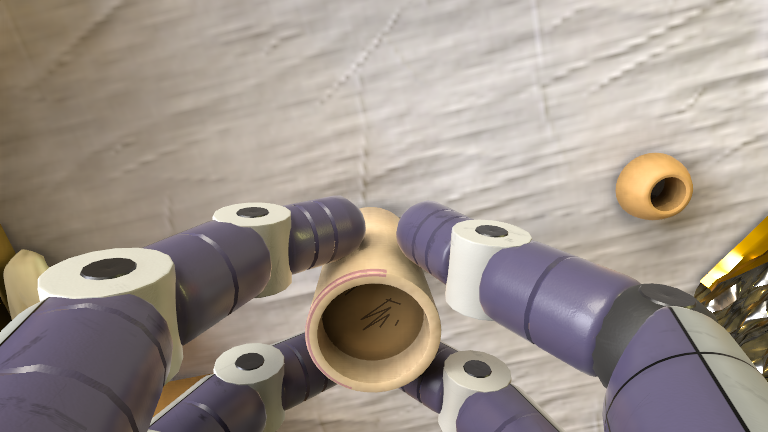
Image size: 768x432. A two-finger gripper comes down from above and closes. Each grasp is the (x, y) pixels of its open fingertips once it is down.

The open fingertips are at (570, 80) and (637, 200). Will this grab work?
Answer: No

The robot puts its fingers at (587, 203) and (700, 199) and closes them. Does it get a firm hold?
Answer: Yes

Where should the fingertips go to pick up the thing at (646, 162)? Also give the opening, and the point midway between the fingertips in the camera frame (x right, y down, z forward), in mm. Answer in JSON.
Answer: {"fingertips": [[617, 229], [676, 134]], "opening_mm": 56, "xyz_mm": [139, -17, 249]}

